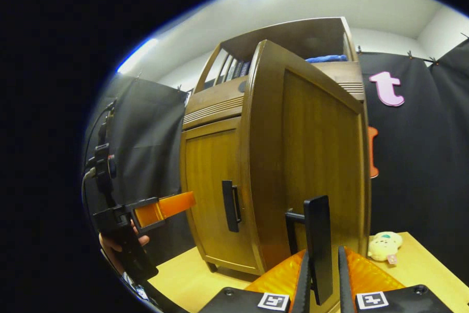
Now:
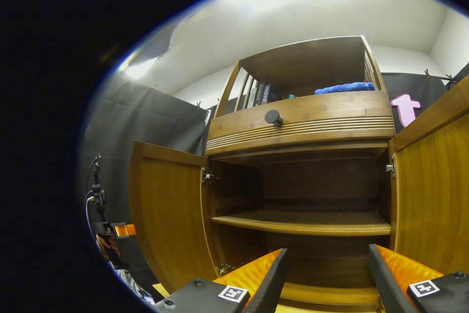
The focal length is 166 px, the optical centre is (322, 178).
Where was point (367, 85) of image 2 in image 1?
[339, 57]
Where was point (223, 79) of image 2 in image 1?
[204, 61]
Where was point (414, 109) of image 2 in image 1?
[393, 85]
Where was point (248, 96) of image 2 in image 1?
[227, 74]
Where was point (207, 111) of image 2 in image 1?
[187, 93]
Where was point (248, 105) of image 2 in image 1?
[226, 81]
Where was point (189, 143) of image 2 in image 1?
[169, 124]
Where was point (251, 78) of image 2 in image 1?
[231, 57]
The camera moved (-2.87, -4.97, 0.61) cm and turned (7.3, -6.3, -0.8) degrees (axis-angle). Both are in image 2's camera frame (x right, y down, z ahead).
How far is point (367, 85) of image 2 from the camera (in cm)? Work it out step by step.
Match in image 1: (339, 57)
Lens distortion: too large to triangulate
Depth by eye ~ 39.5 cm
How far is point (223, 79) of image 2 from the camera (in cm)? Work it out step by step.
Match in image 1: (204, 61)
Lens distortion: too large to triangulate
Depth by eye ~ 126.5 cm
